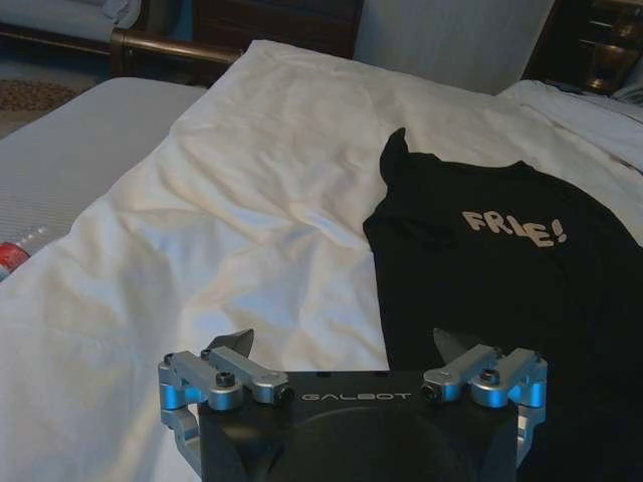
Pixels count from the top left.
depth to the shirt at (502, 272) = 50.5 cm
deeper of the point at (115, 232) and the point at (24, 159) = the point at (24, 159)
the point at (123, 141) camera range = 104.7 cm
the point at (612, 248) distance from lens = 58.2 cm
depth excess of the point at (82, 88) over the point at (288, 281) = 207.1 cm
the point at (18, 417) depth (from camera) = 24.5 cm
